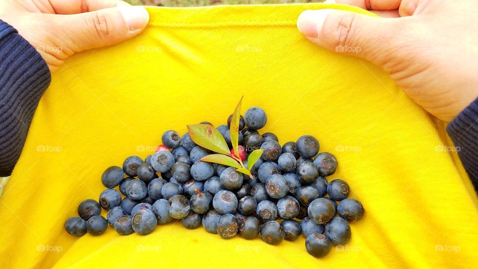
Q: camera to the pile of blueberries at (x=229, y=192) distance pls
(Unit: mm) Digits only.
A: 316
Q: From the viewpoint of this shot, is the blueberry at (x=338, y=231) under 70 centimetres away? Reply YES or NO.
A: YES
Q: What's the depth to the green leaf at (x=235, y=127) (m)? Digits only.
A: 0.323
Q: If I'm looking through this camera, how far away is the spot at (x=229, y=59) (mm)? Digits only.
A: 345
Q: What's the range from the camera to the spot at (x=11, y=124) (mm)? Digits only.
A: 310
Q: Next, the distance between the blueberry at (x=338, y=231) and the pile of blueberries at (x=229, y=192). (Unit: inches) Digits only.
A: 2.7
